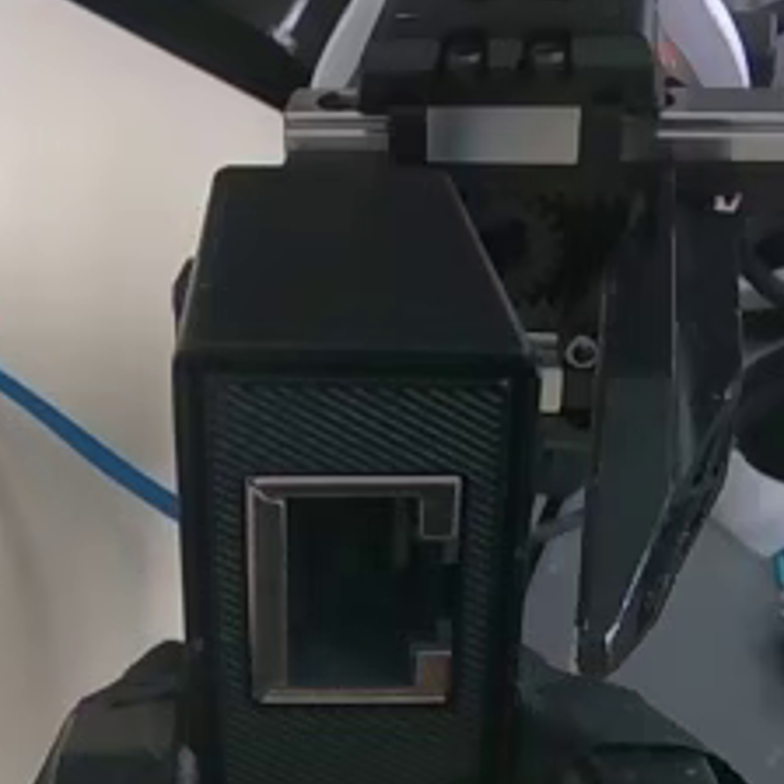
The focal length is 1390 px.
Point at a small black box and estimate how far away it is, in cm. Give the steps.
Pixel: (355, 383)
Endpoints: (190, 637), (516, 637)
Span in pixels = 516 - 190 = 326 px
Real span ≈ 2.0 cm
Distance from the camera = focal length * real span / span in pixels = 1390 * 2.0 / 326 = 8.5 cm
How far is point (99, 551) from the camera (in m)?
0.330
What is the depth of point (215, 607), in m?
0.084
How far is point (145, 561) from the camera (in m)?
0.337
